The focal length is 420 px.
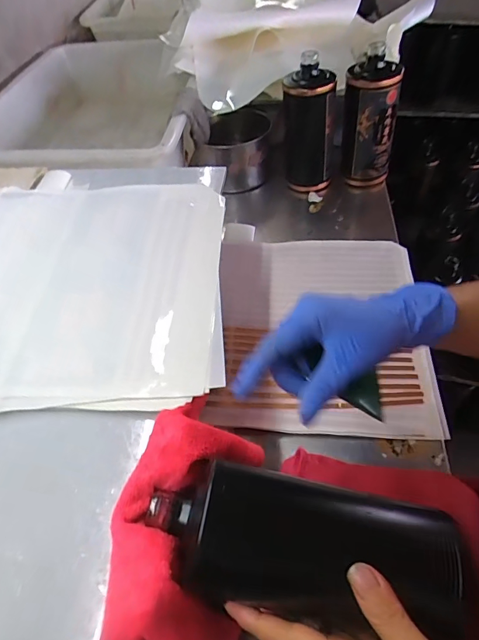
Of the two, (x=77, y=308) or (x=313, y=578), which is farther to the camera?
(x=77, y=308)

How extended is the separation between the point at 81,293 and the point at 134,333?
7.2cm

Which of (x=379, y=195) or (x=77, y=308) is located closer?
(x=77, y=308)

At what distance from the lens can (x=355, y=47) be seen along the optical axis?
0.81 meters

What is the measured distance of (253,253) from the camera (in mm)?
611

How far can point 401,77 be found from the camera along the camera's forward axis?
1.870 ft

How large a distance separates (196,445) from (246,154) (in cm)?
53.6

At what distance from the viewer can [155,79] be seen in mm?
898

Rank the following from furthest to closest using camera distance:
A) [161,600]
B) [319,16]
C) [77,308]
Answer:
[319,16], [77,308], [161,600]

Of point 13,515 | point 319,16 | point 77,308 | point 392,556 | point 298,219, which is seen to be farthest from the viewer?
point 319,16

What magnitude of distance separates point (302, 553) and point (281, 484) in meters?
0.04

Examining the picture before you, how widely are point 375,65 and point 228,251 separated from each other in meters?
0.33

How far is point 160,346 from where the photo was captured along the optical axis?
0.36 m

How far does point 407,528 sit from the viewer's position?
0.27 m

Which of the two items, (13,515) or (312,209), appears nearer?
(13,515)

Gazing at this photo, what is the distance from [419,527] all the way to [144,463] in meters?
0.19

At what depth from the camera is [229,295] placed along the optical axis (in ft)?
1.82

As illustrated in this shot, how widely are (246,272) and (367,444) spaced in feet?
0.92

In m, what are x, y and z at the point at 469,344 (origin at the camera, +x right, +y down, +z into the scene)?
(0.210, 0.022, 0.380)

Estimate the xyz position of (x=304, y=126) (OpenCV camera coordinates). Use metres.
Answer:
(0.106, -0.314, 0.677)

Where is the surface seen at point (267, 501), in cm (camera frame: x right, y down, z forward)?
(1.8, 11.8, 27.1)

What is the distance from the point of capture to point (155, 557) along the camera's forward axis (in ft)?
0.80

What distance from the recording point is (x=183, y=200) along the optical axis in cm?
51.7
